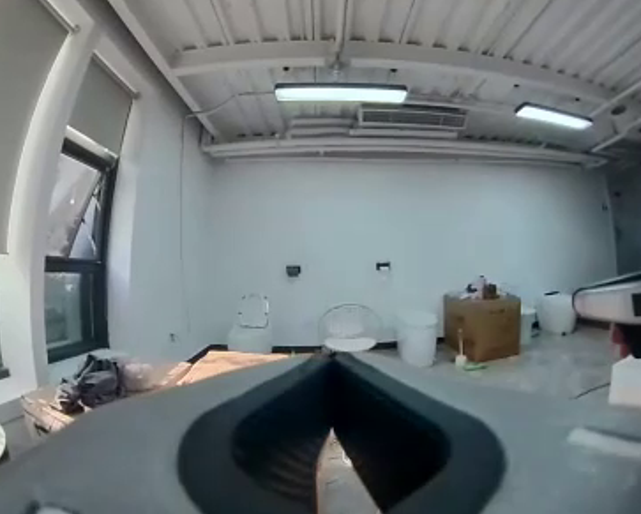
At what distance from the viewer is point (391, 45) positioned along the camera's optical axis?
179.1 centimetres

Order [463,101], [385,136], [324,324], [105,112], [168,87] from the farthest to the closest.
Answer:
[324,324]
[385,136]
[463,101]
[168,87]
[105,112]

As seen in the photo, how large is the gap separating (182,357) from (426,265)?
313.3 cm

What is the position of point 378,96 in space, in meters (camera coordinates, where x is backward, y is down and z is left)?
(-2.132, -1.459, -0.525)

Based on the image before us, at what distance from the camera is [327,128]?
3.040m

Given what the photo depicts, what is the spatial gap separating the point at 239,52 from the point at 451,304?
11.789ft

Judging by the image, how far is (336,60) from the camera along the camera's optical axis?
1.608m

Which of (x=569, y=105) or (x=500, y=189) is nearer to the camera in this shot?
(x=569, y=105)

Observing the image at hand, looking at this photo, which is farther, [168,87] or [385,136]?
[385,136]

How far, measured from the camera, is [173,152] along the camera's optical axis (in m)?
2.410

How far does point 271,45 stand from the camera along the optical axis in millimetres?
1792

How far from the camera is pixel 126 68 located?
5.048 feet

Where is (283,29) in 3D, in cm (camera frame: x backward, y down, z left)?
(-166.5, -178.6, 31.8)

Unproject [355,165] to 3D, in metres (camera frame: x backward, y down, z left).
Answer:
(-3.501, -1.261, -0.482)

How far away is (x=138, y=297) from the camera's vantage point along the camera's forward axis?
1.971 metres

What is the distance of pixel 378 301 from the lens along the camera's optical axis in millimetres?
3427

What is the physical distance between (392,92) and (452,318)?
2.699m

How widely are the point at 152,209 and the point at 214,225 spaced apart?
1.311m

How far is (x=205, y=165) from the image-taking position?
10.535 ft

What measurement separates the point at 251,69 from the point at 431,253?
307.9cm

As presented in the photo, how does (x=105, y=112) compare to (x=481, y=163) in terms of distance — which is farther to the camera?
(x=481, y=163)

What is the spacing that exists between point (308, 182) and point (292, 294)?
4.878 ft

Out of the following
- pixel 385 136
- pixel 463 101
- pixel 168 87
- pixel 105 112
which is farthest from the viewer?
pixel 385 136
